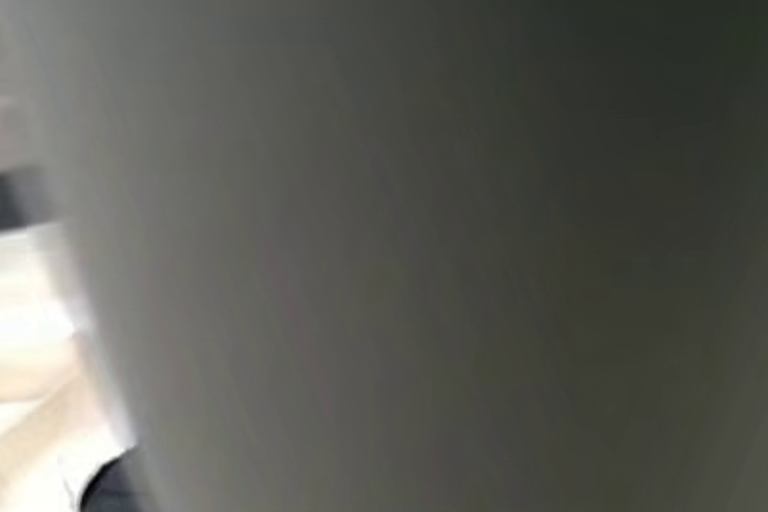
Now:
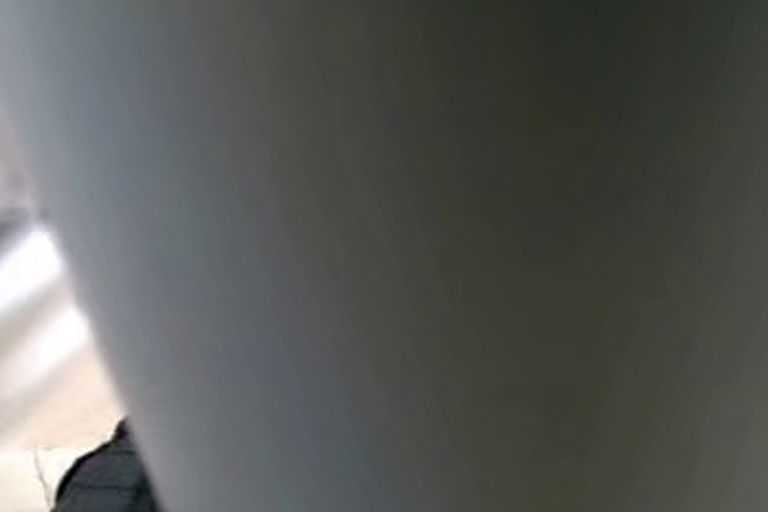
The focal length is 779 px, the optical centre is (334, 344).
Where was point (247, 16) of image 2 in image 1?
out of view
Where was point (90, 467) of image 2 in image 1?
on the gripper
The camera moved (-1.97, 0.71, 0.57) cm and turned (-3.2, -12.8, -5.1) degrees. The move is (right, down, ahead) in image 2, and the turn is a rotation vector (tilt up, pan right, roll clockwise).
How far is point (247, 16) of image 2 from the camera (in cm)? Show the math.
Match in image 1: out of view, so can't triangulate
Depth ≈ 4.2 cm
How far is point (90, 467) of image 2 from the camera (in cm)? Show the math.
Match in image 1: it moves with the camera, so can't triangulate
Depth ≈ 7.8 cm
